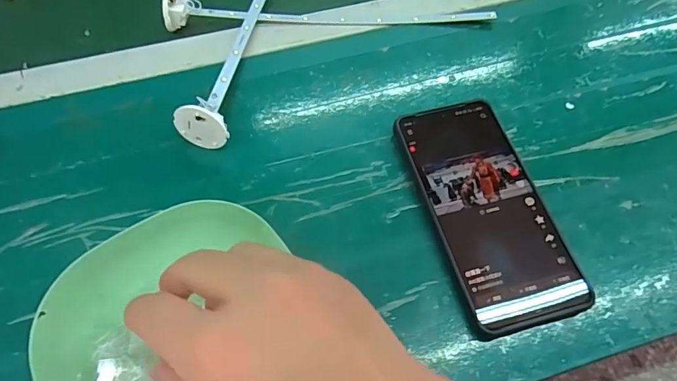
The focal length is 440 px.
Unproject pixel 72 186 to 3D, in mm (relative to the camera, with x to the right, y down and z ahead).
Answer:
(-189, -3, 310)

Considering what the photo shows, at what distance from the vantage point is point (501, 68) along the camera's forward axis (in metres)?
0.37

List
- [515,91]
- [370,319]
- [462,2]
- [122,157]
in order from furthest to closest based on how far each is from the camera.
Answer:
[462,2]
[515,91]
[122,157]
[370,319]

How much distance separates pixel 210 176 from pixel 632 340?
29.1 cm

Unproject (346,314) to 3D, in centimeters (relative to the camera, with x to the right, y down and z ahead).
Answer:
(0.3, 4.8, 17.1)

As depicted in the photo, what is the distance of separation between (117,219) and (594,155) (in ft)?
1.15

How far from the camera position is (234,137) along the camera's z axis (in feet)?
1.08

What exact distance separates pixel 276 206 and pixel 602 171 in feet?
0.78

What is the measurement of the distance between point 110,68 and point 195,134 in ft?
0.40

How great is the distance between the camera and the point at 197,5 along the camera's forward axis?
39.5cm

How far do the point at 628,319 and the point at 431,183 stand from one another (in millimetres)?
144

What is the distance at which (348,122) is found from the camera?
0.34 meters

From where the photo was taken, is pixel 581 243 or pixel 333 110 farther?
pixel 333 110

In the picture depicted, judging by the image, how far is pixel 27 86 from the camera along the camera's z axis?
360mm

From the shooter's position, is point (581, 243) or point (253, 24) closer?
point (581, 243)

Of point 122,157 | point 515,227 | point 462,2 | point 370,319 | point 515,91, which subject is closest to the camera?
point 370,319

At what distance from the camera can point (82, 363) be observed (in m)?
0.24

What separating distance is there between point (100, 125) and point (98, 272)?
0.14m

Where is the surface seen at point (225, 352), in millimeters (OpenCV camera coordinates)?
(-38, 54, 146)

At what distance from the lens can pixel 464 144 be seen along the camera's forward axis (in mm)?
317

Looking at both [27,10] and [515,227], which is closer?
[515,227]

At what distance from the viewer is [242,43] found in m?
0.37

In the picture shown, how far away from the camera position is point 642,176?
320mm
